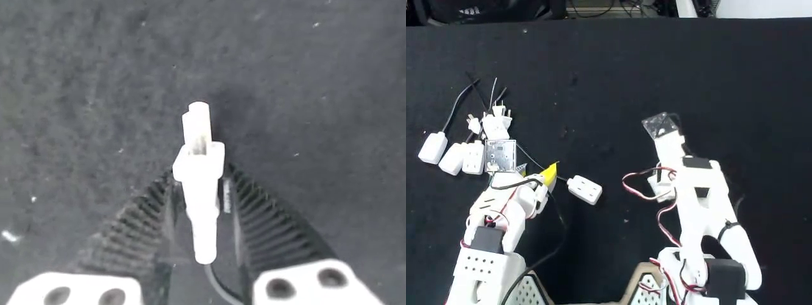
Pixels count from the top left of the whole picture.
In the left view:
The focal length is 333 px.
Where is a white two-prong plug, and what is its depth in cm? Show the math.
Position in the image: (201, 203)
Edge pixels: (176, 180), (218, 184)
Apparent size = √((218 - 176)² + (184 - 180)²) = 42 px
True size ≈ 1.4 cm
Depth = focal length × true size / apparent size = 333 × 1.4 / 42 = 11.1 cm
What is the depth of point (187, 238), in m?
0.135
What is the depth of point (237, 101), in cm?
12.0
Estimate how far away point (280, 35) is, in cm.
11.4
